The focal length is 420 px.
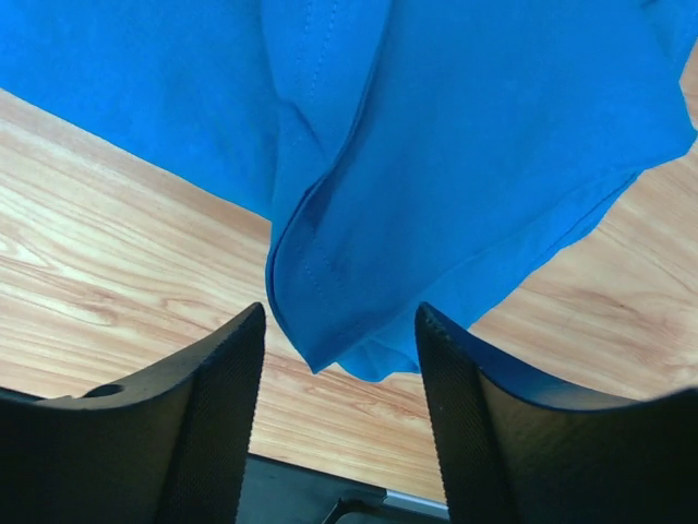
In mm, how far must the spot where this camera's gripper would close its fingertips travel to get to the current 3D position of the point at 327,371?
78

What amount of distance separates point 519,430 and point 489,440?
0.01 m

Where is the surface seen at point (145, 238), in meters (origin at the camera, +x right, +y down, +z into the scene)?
(-0.084, -0.009, 0.177)

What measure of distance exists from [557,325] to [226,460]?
0.614 feet

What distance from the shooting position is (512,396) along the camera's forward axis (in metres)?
0.07

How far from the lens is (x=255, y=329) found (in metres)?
0.13

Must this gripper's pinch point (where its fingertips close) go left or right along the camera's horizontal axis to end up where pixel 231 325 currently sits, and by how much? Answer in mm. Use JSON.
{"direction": "left", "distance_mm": 32}

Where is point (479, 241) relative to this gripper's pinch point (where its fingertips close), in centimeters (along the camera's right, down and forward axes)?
(5.3, -2.7, 1.3)

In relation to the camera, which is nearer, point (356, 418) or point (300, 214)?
point (300, 214)

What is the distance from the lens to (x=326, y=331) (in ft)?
0.54

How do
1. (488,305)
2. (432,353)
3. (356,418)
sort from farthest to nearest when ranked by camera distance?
(356,418)
(488,305)
(432,353)

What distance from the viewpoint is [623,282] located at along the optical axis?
21.5cm

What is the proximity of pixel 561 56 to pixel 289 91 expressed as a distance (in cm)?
9.6

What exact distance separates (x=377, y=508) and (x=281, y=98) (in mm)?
243

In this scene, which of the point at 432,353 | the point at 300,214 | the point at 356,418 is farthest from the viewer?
the point at 356,418

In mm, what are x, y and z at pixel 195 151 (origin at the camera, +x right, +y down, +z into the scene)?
(-53, -39, 149)

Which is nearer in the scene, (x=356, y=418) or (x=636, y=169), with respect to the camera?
(x=636, y=169)

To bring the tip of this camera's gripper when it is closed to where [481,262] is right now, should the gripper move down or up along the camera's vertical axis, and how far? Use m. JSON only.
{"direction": "up", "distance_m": 0.019}

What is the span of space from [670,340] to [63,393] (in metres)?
0.32

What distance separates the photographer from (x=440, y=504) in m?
0.28

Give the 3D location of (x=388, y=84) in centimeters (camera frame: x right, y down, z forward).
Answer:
(1.5, -5.8, 14.0)

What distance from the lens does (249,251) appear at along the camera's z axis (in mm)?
185

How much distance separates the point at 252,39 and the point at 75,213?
0.10 metres

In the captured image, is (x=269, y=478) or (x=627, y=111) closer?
(x=627, y=111)

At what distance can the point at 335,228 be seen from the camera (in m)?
0.15

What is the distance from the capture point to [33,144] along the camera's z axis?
157mm

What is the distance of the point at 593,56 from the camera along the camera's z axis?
147 mm
